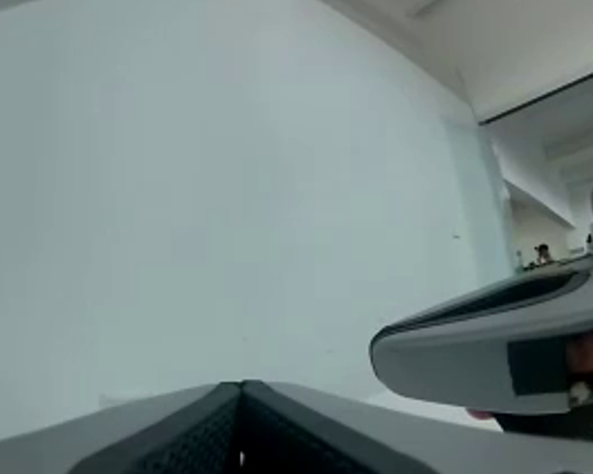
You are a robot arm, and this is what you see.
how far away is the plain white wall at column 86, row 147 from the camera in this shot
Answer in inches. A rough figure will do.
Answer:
26 inches
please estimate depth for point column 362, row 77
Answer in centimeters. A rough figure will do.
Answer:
149 centimeters
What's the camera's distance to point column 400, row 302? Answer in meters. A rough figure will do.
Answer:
1.28 meters
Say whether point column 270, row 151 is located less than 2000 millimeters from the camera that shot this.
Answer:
Yes
